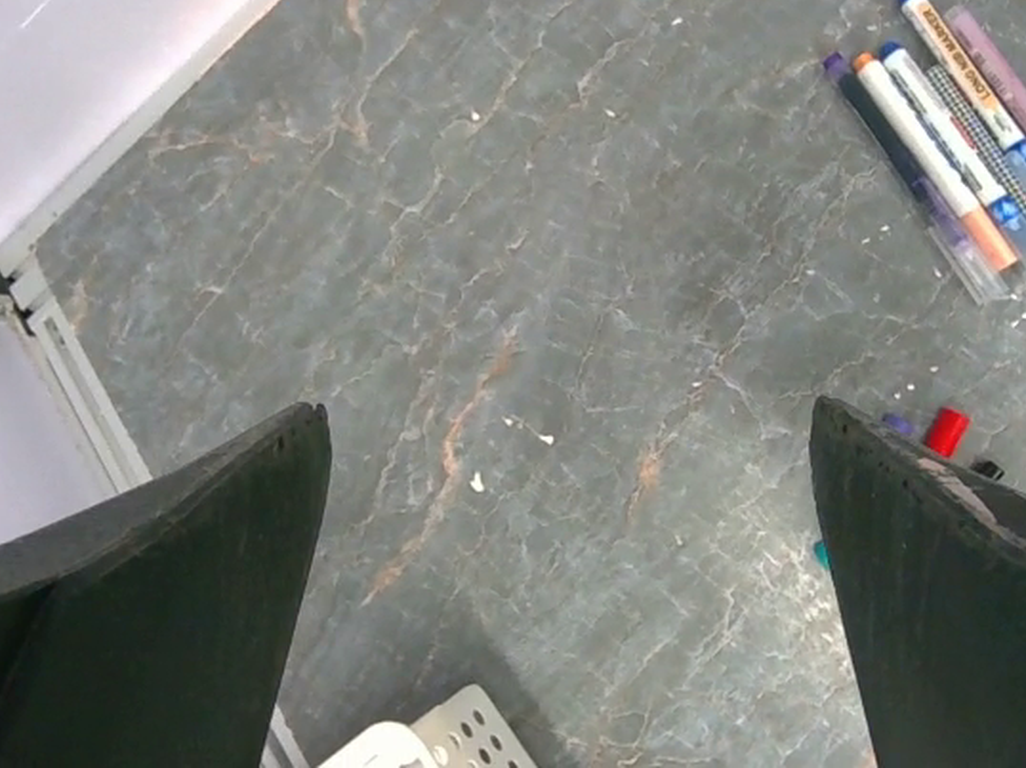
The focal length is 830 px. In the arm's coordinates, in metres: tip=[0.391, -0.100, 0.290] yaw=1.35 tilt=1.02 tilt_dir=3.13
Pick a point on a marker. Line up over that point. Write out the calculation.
Marker: pixel (988, 58)
Spot straight below the gripper: (747, 401)
Error right in the image ≈ 0.118 m
Error up in the image ≈ 0.160 m
Image right, in the arm's axes = (cos(yaw), sin(yaw)) = (cos(1.35), sin(1.35)) = (0.219, 0.976)
Image up, in the arm's axes = (-sin(yaw), cos(yaw)) = (-0.976, 0.219)
Move = error right × image right + error up × image up = 0.118 × (0.219, 0.976) + 0.160 × (-0.976, 0.219) = (-0.130, 0.150) m
Target = tip + move = (0.391, -0.100) + (-0.130, 0.150) = (0.261, 0.050) m
Length of the move = √((-0.130)² + 0.150²) = 0.198 m
Lined up already (within 0.02 m)? 0.198 ≥ 0.02, so no
